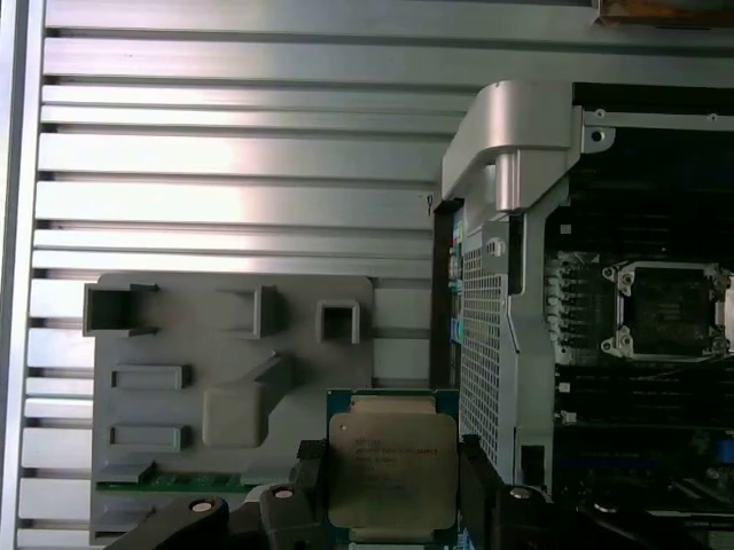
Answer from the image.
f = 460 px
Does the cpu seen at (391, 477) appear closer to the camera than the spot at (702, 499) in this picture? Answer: Yep.
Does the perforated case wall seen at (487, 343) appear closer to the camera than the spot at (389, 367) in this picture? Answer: Yep.
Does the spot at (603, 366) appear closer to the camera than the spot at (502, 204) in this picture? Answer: Nope.
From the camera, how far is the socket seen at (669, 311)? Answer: 342mm.
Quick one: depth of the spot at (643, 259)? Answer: 344mm.
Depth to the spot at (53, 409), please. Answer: 363mm.
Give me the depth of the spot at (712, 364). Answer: 342mm.
